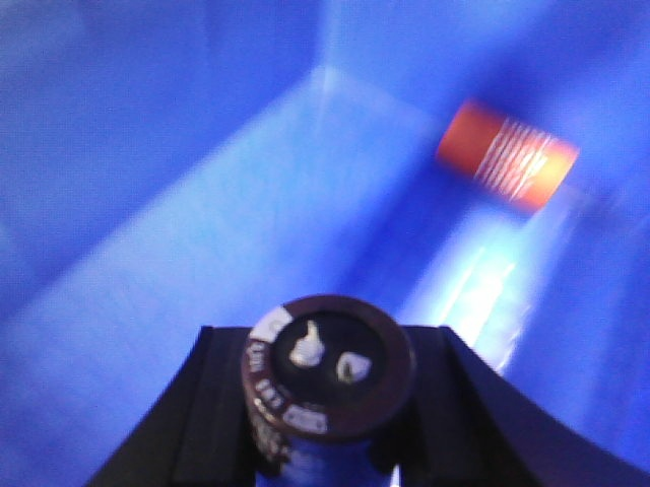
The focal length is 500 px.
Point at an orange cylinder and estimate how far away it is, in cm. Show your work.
Location: (508, 156)
Endpoints: (452, 121), (559, 185)
Span in the image = √((559 - 452)² + (185 - 121)²) = 125 px
Physical span ≈ 8.4 cm
Distance from the camera = focal length · physical span / span in the image = 500 · 8.4 / 125 = 33.6 cm
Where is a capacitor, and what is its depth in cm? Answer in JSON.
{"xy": [327, 370], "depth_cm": 8.3}
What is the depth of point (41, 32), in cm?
19.1
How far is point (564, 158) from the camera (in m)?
0.330
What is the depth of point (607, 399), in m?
0.303
